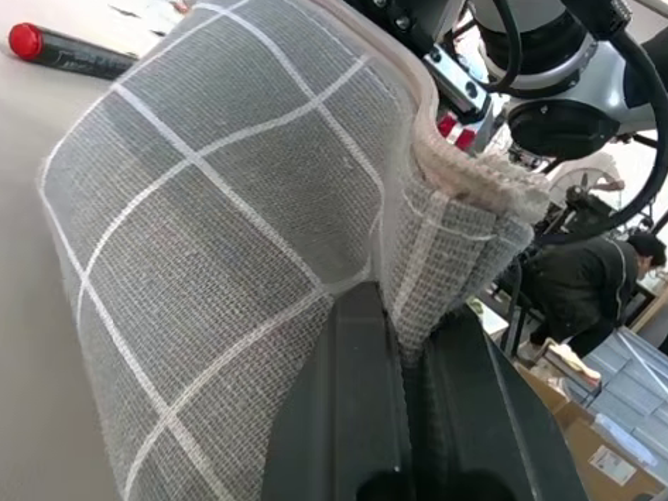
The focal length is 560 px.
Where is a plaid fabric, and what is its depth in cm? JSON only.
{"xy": [240, 182], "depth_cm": 11.4}
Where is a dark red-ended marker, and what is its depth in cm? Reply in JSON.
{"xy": [43, 45], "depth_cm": 28.8}
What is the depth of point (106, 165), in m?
0.129
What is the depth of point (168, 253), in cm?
11.0
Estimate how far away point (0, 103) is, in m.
0.224
